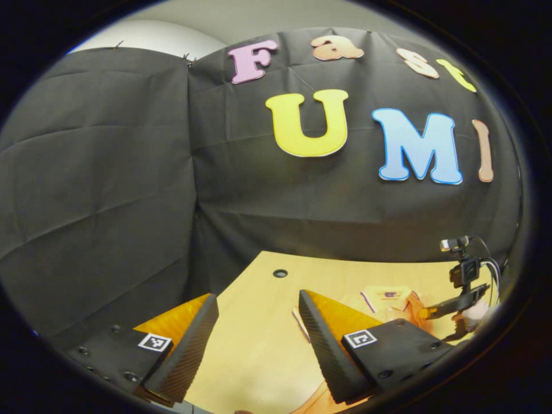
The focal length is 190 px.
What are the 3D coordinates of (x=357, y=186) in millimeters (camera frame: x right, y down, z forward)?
(349, -99, 728)

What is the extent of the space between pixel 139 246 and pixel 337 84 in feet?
4.201

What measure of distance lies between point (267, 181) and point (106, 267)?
866 millimetres

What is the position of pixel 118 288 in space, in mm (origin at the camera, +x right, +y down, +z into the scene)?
(-661, 397, 488)

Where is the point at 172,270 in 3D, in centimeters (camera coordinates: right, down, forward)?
(-54.7, 38.8, 81.4)

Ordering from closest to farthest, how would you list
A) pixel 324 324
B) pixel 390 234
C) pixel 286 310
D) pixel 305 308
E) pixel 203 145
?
pixel 324 324 → pixel 305 308 → pixel 286 310 → pixel 390 234 → pixel 203 145

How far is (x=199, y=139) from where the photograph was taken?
979 millimetres

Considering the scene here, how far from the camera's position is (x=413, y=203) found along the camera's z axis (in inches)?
24.72

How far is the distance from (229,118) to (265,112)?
0.731 feet

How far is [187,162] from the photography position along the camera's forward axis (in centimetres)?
96.4

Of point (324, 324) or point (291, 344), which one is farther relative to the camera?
point (291, 344)

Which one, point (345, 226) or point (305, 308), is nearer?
point (305, 308)

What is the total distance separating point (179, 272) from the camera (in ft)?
2.833

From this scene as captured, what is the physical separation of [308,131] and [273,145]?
18.4 centimetres

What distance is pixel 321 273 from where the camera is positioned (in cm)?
67.9

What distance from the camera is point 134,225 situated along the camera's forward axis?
62.7 cm

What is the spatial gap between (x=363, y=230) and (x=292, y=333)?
21.51 inches

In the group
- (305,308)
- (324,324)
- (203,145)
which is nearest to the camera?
(324,324)

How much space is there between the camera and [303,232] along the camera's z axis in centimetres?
83.9

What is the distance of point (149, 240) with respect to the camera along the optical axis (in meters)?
0.702

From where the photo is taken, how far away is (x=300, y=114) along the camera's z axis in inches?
30.60

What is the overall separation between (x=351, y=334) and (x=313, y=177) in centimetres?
77.5

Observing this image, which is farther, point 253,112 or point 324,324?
point 253,112
